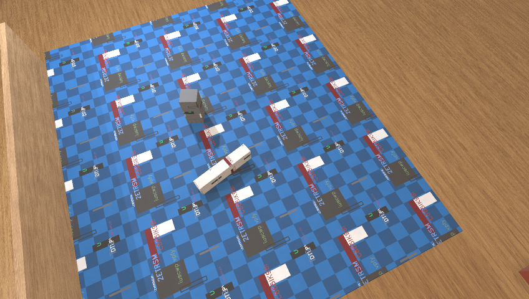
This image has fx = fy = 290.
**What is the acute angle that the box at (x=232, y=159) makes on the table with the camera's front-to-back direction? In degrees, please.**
49

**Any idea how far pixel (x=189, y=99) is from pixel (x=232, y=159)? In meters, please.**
0.23

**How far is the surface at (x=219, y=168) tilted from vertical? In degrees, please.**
90

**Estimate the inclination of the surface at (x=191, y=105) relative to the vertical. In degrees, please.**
0

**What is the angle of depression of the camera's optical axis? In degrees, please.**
63

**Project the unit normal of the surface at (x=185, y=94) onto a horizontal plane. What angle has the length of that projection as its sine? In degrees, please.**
0

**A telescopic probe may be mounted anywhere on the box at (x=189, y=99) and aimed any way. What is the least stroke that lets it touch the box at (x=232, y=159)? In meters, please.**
0.18

